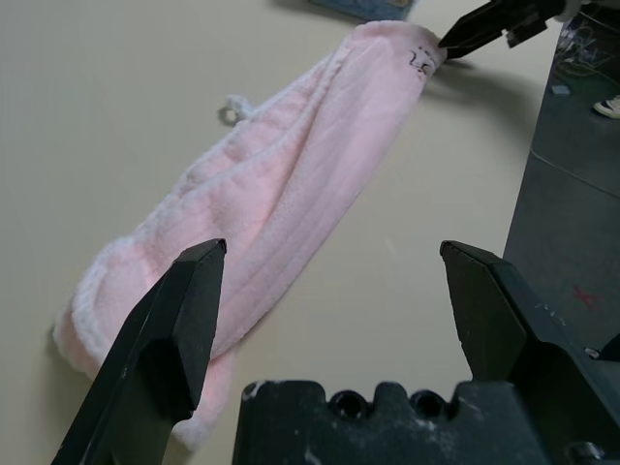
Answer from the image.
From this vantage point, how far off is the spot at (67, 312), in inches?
about 8.0 in
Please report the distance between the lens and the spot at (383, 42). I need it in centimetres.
about 37.6 cm
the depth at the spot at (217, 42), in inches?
about 16.2 in
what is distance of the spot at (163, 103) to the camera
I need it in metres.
about 0.331 m
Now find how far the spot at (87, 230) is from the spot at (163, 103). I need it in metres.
about 0.145 m
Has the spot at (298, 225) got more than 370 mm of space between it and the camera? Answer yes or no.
no
